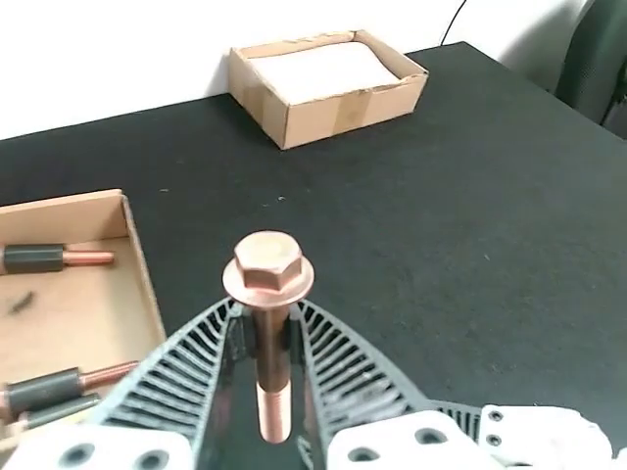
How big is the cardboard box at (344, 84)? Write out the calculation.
Real size ≈ 21.1 cm
Edges: (238, 101), (427, 72)
Size in the image = √((427 − 238)² + (101 − 72)²) = 191 px
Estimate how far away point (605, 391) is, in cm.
31.4
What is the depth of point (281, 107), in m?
0.41
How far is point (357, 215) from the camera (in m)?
0.40
